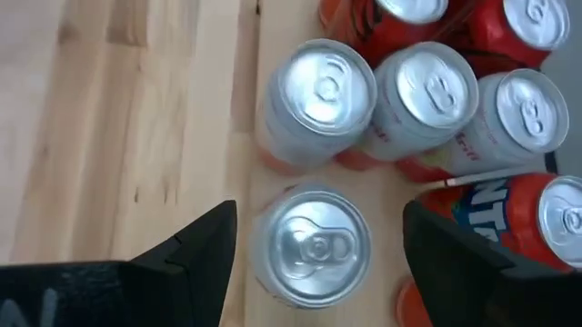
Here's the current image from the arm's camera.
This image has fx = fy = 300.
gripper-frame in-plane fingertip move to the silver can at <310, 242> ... 0.002m to the left, then 0.028m down.
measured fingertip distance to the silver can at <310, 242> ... 0.036m.
